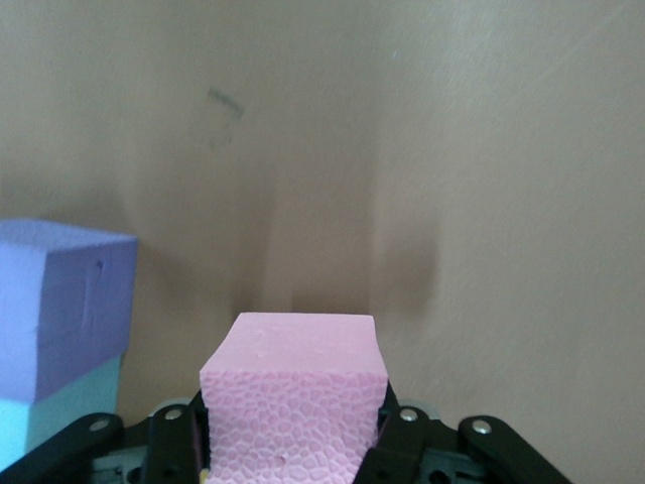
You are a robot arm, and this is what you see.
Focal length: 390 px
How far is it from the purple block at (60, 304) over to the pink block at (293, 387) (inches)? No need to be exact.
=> 4 in
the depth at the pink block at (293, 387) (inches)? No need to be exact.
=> 5 in
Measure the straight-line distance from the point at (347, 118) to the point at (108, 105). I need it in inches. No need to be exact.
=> 5 in
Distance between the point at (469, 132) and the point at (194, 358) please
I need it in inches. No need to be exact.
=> 7 in
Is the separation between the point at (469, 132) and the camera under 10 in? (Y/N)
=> Y
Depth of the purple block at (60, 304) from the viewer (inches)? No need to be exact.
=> 6 in
